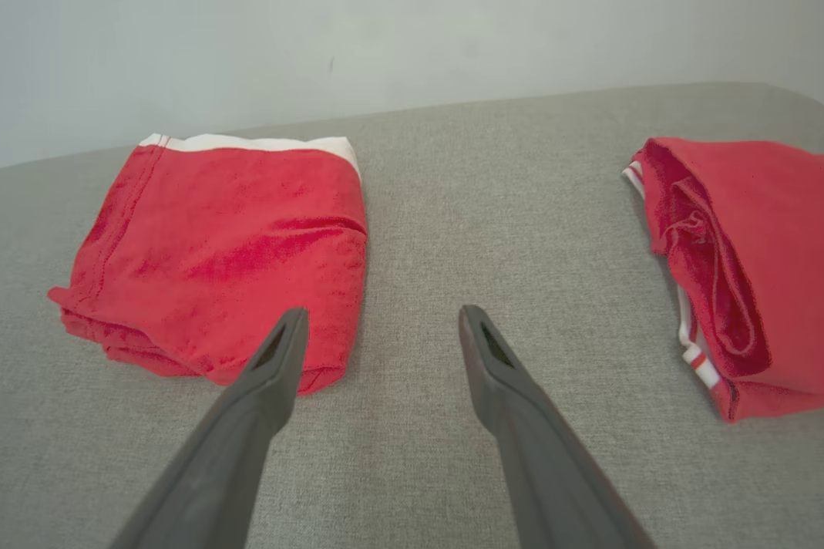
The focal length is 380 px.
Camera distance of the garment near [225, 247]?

20.9 cm.

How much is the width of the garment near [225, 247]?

16.1 cm.

